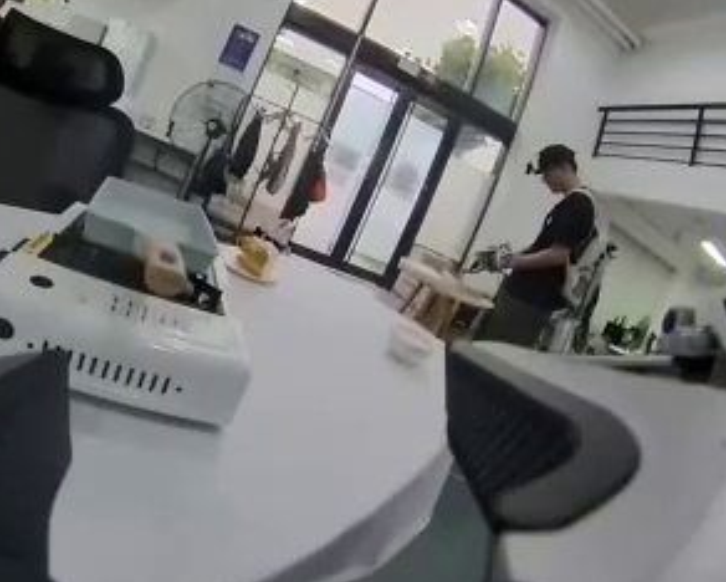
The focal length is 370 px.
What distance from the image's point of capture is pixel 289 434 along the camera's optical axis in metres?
0.424

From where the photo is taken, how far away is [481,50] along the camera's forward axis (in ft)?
14.429

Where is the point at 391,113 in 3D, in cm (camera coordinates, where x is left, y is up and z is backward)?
(-42.4, 211.2, -425.2)

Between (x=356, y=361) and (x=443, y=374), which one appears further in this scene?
(x=443, y=374)

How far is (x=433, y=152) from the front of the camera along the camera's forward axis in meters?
4.661

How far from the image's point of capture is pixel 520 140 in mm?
4884

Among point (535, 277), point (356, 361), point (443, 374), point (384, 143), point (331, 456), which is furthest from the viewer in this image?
point (384, 143)

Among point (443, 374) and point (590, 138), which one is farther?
point (590, 138)

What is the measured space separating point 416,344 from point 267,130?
3345 mm

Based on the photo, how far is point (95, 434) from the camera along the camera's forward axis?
27.0 cm

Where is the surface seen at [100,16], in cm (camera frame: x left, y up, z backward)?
(251.3, 260.0, -236.0)

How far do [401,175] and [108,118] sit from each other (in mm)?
4176

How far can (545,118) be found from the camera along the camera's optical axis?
4843 mm

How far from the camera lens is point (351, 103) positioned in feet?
13.225

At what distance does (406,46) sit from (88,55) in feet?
14.280

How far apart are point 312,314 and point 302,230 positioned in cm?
372.1

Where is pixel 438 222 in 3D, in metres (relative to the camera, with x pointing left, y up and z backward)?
(-1.023, 0.873, -5.042)

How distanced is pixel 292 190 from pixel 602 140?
4657 millimetres

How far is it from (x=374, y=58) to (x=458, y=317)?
10.564 ft

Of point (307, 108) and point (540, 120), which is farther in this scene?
point (540, 120)

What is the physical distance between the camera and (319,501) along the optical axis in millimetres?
356

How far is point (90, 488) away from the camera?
22.9 centimetres

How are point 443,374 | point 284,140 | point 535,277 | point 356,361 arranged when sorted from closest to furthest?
point 356,361, point 443,374, point 535,277, point 284,140
